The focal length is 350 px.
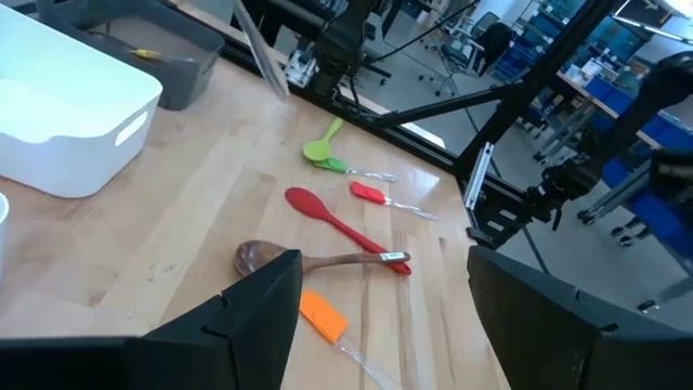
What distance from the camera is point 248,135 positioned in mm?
527

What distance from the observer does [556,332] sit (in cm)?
6.7

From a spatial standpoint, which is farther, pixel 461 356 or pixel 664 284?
pixel 664 284

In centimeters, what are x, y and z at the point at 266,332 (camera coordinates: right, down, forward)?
(-1.8, 2.9, 7.6)

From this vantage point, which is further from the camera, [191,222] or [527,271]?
[191,222]

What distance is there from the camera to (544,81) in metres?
0.66

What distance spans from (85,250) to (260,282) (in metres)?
0.30

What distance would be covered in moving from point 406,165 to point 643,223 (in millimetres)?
3855

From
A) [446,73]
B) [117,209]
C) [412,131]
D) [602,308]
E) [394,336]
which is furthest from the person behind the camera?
[446,73]

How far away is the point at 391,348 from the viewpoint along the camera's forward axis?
1.224 feet

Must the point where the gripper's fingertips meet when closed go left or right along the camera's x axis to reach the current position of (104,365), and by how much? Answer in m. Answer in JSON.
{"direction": "left", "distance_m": 0.036}

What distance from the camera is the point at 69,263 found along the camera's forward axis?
28.2cm

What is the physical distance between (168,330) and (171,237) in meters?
0.32

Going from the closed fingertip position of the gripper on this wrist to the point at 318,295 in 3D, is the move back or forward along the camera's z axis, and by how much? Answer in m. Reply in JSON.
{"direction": "forward", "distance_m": 0.264}

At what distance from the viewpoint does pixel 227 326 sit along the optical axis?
0.202ft

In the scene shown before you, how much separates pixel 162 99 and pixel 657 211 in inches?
163.53

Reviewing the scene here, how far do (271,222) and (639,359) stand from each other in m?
0.40

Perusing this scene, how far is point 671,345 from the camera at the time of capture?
0.149 feet

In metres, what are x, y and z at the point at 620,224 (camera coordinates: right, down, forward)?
(2.935, 0.286, 3.746)

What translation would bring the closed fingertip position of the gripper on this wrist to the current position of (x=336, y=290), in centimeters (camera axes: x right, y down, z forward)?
(-2.5, 8.5, 28.5)

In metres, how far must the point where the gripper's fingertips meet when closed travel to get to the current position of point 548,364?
0.05

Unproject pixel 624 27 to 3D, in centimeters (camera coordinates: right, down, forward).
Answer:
(349.1, -216.7, 440.3)

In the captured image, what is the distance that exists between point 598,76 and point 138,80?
487.7 cm

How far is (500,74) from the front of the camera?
4.64m

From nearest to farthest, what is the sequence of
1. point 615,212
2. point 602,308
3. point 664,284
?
point 602,308 → point 664,284 → point 615,212

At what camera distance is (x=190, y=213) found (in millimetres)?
374
